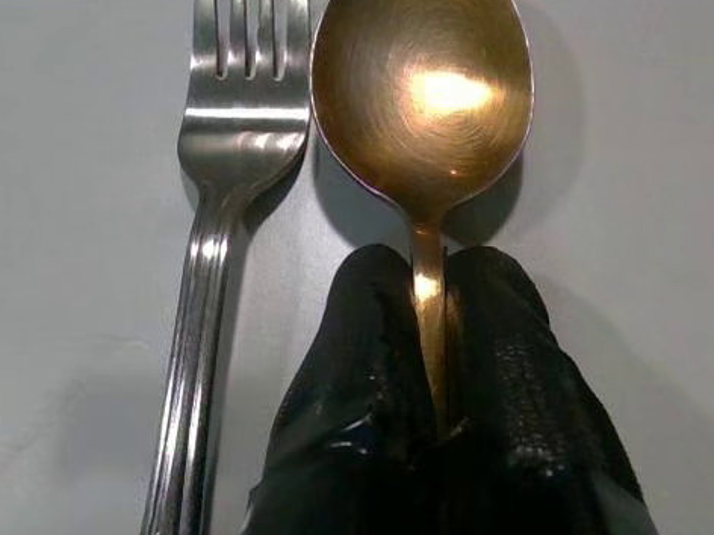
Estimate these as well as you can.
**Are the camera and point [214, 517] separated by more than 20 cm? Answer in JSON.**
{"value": false}

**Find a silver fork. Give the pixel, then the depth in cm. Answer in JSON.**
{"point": [227, 173], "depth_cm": 11}

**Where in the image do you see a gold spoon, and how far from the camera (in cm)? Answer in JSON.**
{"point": [422, 82], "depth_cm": 11}

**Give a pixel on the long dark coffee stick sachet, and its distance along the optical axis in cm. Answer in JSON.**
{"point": null, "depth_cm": null}

